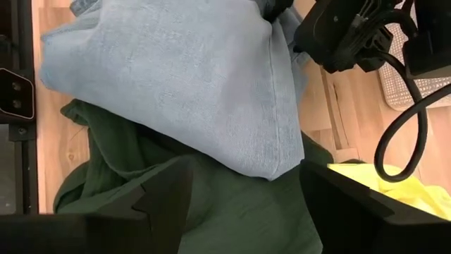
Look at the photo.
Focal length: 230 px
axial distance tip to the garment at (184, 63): 7.5 cm.
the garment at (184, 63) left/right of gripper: Left.
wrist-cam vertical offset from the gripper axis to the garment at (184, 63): 4.1 cm up.
